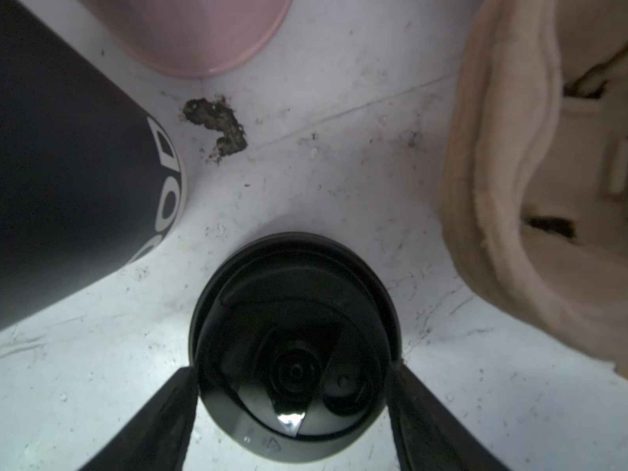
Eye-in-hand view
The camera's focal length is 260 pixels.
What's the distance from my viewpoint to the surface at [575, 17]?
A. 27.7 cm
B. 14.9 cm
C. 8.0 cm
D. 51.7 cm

C.

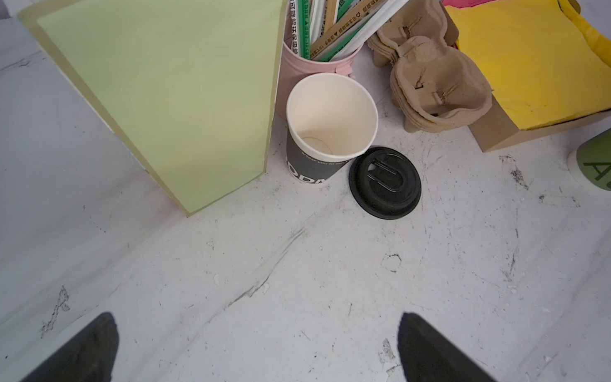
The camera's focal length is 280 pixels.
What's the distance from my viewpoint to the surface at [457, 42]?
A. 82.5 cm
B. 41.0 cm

B.

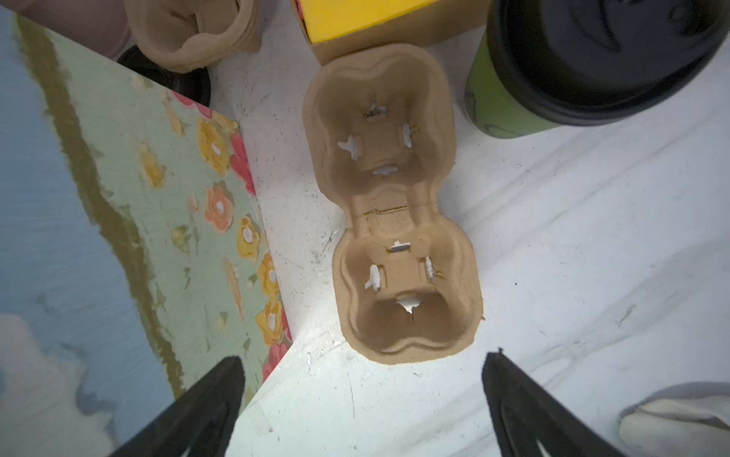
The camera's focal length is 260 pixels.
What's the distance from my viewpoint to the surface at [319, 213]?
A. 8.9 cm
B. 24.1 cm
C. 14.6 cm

B.

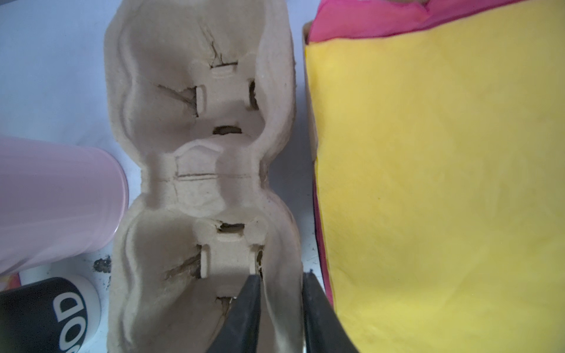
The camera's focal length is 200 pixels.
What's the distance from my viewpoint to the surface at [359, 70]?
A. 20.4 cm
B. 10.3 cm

B.

